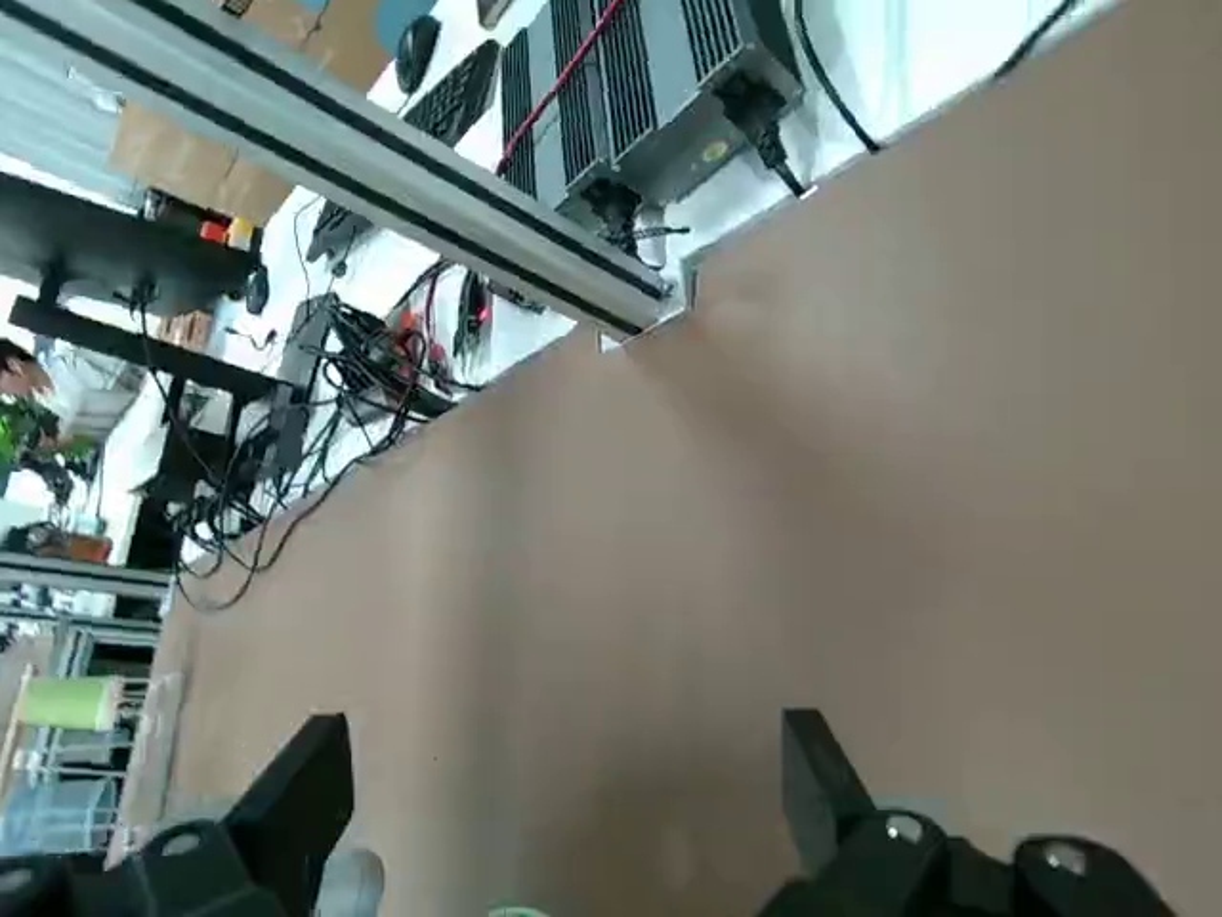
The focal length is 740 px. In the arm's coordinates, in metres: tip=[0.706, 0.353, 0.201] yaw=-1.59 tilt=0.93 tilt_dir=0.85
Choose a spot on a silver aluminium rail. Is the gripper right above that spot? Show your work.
Silver aluminium rail: pixel (363, 165)
Spot straight below the gripper: (973, 751)
Offset right in the image: about -0.134 m
Offset up in the image: about 0.249 m
Image right, in the arm's axes = (cos(yaw), sin(yaw)) = (cos(-1.59), sin(-1.59)) = (-0.019, -1.000)
Image up, in the arm's axes = (-sin(yaw), cos(yaw)) = (1.000, -0.019)
Move = offset right * image right + offset up * image up = -0.134 * (-0.019, -1.000) + 0.249 * (1.000, -0.019) = (0.252, 0.129) m
New position = tip + move = (0.706, 0.353) + (0.252, 0.129) = (0.958, 0.482) m
Distance to move = sqrt(0.252^2 + 0.129^2) = 0.283 m
Lined up (within 0.02 m)? 0.283 >= 0.02, so no
